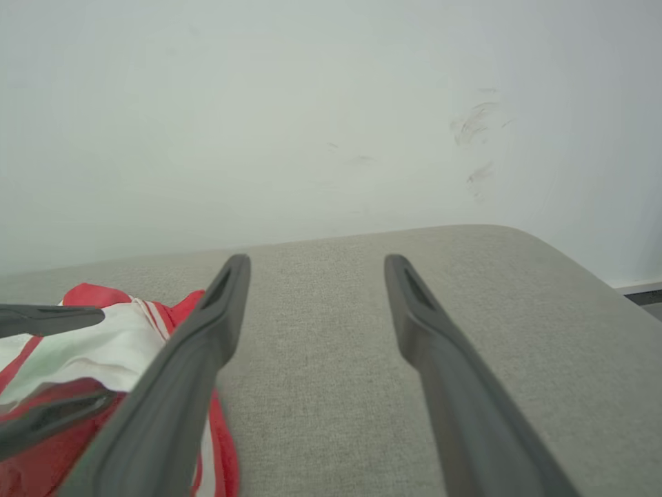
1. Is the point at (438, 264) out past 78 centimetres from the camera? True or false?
false
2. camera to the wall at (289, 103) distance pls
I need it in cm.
53.9
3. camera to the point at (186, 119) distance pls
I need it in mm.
529
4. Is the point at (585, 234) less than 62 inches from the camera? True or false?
true
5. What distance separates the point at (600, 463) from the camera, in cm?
19.5
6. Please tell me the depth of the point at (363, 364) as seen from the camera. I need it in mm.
261
